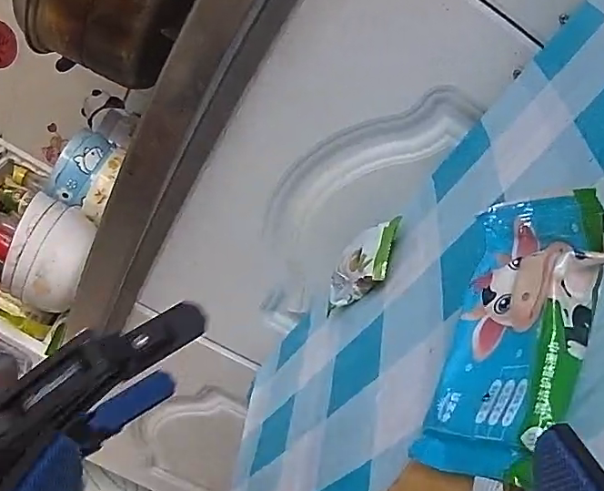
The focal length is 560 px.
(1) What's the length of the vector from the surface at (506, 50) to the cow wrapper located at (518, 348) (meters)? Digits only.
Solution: 0.242
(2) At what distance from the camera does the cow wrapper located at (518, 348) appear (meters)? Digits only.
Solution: 0.191
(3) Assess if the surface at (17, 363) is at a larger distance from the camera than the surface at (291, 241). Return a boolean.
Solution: True
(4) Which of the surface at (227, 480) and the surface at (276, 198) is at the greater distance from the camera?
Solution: surface at (227, 480)
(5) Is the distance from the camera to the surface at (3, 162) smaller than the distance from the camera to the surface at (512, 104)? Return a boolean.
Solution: False
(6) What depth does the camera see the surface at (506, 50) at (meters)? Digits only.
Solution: 0.351
